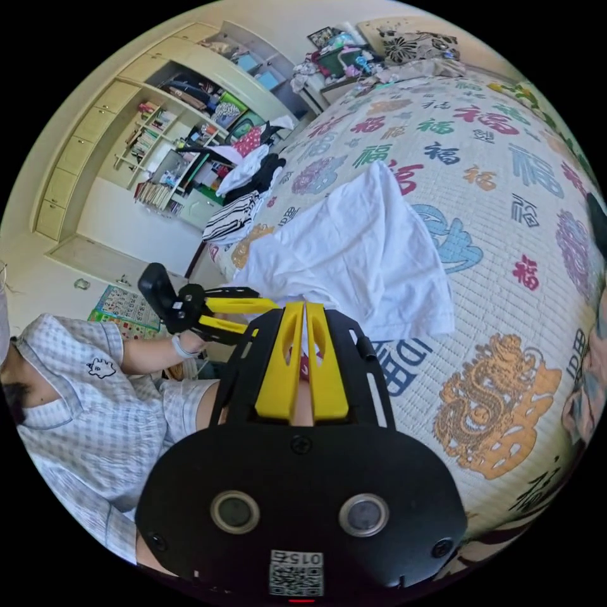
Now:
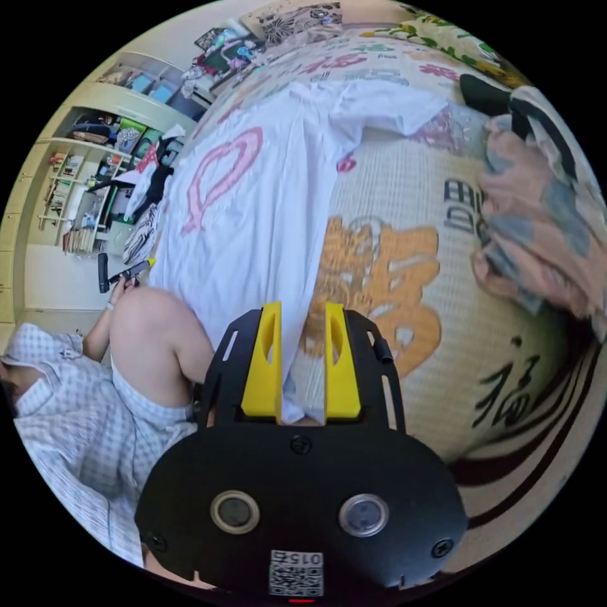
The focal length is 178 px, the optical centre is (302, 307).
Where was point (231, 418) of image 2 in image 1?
on the gripper
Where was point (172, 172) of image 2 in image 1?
[283, 165]
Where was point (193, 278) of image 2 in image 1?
hidden
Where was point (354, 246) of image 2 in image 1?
[519, 374]
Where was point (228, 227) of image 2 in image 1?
[395, 281]
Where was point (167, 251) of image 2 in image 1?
[270, 254]
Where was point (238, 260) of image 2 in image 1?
[403, 330]
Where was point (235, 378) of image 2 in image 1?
on the gripper
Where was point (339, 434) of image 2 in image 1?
on the gripper
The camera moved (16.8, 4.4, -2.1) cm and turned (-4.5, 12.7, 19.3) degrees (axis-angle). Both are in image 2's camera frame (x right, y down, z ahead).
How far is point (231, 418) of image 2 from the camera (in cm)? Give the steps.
Match in image 1: it moves with the camera, so can't triangulate
Depth by eye ≈ 5.5 cm
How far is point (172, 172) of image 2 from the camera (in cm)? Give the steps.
Match in image 1: (283, 165)
Lens distortion: too large to triangulate
Depth by eye ≈ 48.6 cm
